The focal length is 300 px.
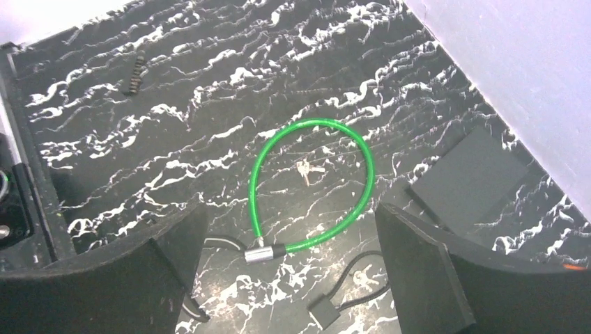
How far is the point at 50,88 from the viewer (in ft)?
1.670

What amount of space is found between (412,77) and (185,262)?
1.247ft

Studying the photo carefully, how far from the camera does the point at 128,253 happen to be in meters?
0.083

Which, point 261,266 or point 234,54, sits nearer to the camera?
point 261,266

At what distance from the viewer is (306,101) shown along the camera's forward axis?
1.383ft

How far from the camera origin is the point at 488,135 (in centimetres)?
37.2

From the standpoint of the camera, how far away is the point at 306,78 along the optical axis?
42.8cm

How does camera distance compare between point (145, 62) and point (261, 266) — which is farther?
point (145, 62)

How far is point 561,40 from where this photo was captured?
316 millimetres

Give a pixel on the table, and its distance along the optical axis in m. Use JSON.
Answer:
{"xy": [174, 91], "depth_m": 0.463}

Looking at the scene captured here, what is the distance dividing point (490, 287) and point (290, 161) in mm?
353

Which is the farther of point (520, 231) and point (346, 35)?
point (346, 35)

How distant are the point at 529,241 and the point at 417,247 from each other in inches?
13.34

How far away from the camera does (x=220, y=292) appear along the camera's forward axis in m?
0.396

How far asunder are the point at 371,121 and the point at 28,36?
2.052 feet

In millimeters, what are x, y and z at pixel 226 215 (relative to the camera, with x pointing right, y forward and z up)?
(-94, 413, -62)

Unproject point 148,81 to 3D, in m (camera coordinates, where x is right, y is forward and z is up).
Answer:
(-0.234, 0.476, 0.140)

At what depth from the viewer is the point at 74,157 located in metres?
0.476
